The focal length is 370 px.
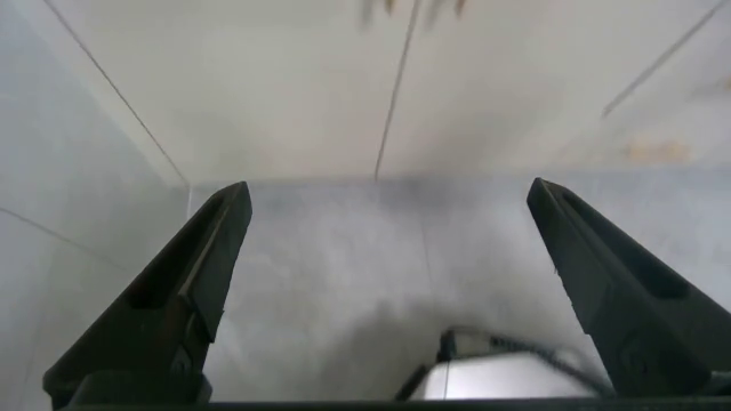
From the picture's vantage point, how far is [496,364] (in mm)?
571

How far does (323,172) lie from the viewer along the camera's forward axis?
31.06 inches

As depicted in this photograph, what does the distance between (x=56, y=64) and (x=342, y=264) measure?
607 millimetres

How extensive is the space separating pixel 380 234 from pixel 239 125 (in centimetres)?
42.5

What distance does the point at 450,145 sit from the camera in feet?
2.450

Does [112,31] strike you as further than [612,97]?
No

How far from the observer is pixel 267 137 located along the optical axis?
65.2 centimetres

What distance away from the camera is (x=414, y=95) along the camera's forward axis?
1.952ft

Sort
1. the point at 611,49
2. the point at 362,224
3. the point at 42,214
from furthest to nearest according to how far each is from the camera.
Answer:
1. the point at 362,224
2. the point at 611,49
3. the point at 42,214

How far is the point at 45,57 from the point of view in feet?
1.404

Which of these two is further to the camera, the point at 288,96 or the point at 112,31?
the point at 288,96

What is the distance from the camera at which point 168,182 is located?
74.7 centimetres

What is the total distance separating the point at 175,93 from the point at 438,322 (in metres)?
0.673

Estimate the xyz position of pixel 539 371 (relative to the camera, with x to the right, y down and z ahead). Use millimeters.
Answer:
(279, 251, 577)

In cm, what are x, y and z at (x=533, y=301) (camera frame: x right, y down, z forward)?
(40.1, 21.1, 86.3)

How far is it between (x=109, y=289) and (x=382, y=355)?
1.705ft

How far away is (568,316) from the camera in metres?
0.860

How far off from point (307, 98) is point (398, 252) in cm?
44.5

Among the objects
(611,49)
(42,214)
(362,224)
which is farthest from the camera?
(362,224)

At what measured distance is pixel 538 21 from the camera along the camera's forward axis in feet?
1.584

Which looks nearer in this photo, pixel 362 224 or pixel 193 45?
pixel 193 45

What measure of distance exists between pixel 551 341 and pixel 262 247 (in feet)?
2.272

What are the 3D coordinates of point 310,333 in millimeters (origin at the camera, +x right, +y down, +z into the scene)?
(-112, 261, 794)
